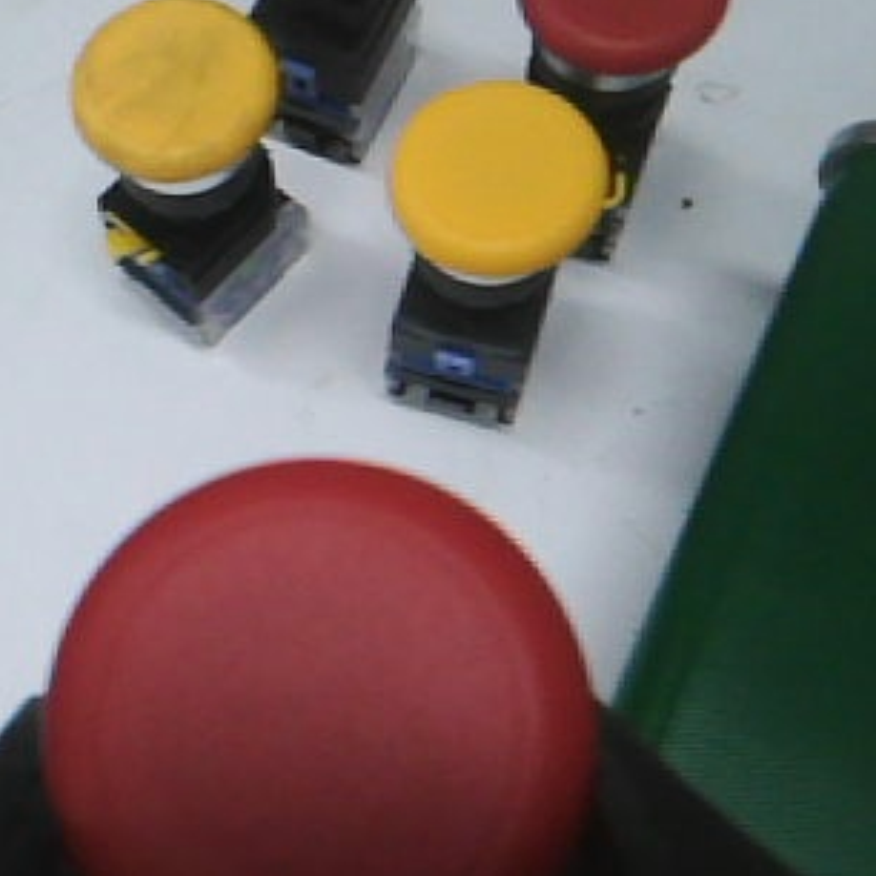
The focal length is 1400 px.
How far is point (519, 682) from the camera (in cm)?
9.9
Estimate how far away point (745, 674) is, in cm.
21.8
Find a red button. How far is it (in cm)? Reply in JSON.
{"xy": [322, 714], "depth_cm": 9.9}
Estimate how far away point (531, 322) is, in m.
0.27
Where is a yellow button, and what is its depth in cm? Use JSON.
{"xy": [173, 90], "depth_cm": 25.3}
